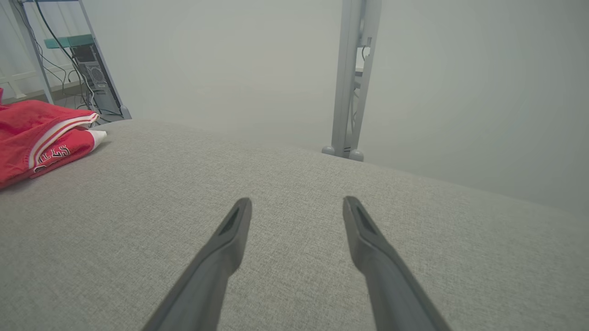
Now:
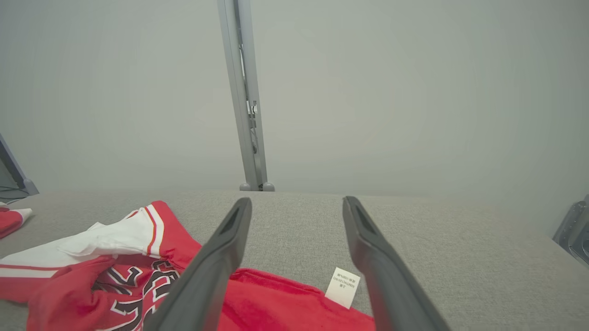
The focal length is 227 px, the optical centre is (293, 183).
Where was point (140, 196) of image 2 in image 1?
[218, 141]
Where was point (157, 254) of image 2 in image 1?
hidden
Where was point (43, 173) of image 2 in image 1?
[137, 101]
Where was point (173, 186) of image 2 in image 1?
[251, 135]
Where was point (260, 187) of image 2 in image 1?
[346, 153]
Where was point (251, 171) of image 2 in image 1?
[341, 134]
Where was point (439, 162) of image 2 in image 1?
out of view
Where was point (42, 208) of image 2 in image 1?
[120, 135]
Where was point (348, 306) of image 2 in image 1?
out of view
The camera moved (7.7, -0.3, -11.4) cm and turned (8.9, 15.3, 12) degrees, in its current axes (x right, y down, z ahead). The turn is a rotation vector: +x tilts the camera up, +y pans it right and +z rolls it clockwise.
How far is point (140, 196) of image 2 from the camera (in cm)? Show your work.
Match in image 1: (218, 141)
Lens distortion: small
Corrected for the turn = (218, 141) rotated by (-8.9, -15.3, -12) degrees = (139, 199)
Parallax in y = 199 − 196 = 3 px, too small to triangulate
Estimated depth ≈ 45.8 cm
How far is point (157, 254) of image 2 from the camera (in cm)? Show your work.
Match in image 1: hidden, so can't triangulate
Estimated depth ≈ 25.1 cm
